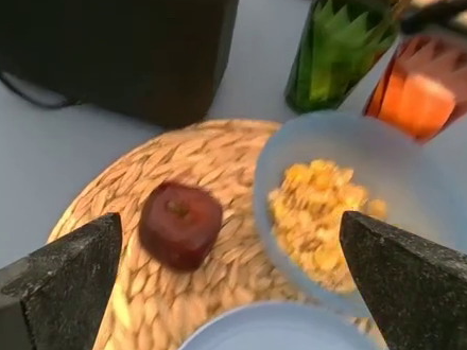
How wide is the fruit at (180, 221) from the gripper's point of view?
It's about 52 mm across.
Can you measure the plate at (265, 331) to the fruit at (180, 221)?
Around 103 mm.
